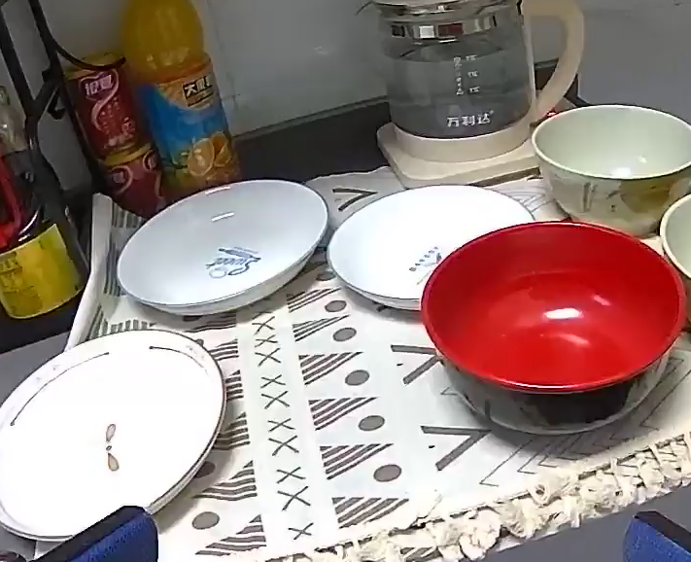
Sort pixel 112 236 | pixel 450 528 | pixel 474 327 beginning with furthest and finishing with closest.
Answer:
pixel 112 236 → pixel 474 327 → pixel 450 528

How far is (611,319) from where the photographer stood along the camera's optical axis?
1.571 ft

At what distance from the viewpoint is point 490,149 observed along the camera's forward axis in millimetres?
703

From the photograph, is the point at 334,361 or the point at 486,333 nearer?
the point at 486,333

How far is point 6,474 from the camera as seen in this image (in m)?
0.49

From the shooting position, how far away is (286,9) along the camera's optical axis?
761 millimetres

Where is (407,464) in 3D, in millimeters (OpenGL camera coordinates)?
(39, -117, -453)

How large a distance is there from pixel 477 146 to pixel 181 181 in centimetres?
30.8

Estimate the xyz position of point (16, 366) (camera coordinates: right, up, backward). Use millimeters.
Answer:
(-314, -75, -635)

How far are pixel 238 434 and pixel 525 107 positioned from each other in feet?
1.43

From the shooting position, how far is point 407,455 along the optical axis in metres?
0.46

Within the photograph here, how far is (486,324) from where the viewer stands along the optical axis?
1.627ft

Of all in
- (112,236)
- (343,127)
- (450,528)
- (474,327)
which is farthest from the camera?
(343,127)

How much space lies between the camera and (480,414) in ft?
1.56

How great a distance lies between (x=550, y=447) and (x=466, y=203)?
274mm

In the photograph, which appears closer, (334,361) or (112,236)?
(334,361)

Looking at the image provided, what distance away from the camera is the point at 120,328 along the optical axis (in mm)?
638

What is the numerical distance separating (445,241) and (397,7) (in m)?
0.23

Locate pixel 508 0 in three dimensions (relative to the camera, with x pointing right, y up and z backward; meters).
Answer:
(0.150, 0.268, -0.639)

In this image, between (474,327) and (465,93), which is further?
(465,93)

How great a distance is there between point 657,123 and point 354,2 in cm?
35.7

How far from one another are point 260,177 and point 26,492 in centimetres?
43.8

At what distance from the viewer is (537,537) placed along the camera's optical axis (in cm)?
41.8
